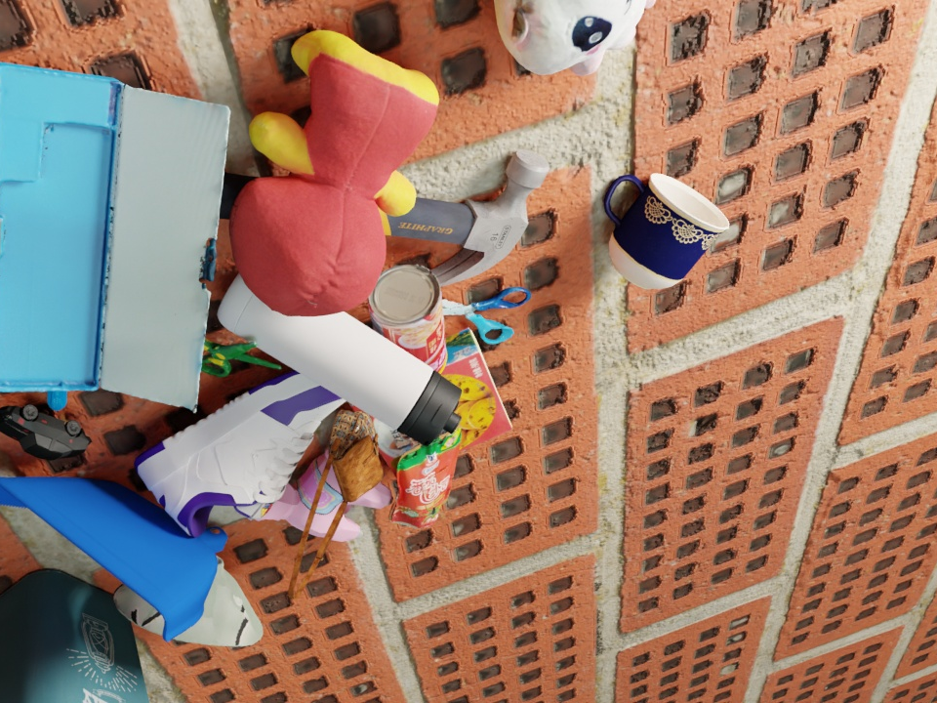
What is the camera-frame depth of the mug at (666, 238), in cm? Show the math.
Opposite edges: (610, 221), (728, 221)
True size parallel to the image plane ≈ 11.4 cm
Size in pixels = 728 − 610 = 118 px
Focal length ≈ 900 px
Distance = focal length × true size ÷ size in pixels = 900 × 11.4 ÷ 118 = 86.9 cm
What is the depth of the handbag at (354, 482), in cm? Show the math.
Opposite edges: (346, 410), (294, 599)
True size parallel to the image plane ≈ 19.1 cm
Size in pixels = √((346 − 294)² + (599 − 410)²) = 196 px
Distance = focal length × true size ÷ size in pixels = 900 × 19.1 ÷ 196 = 87.7 cm
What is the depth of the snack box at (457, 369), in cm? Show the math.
Opposite edges: (375, 426), (492, 378)
True size parallel to the image plane ≈ 13.6 cm
Size in pixels = √((492 − 375)² + (426 − 378)²) = 126 px
Distance = focal length × true size ÷ size in pixels = 900 × 13.6 ÷ 126 = 97.1 cm
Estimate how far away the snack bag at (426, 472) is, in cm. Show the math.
Opposite edges: (443, 434), (420, 527)
True size parallel to the image plane ≈ 10.3 cm
Size in pixels = √((443 − 420)² + (527 − 434)²) = 96 px
Distance = focal length × true size ÷ size in pixels = 900 × 10.3 ÷ 96 = 96.6 cm
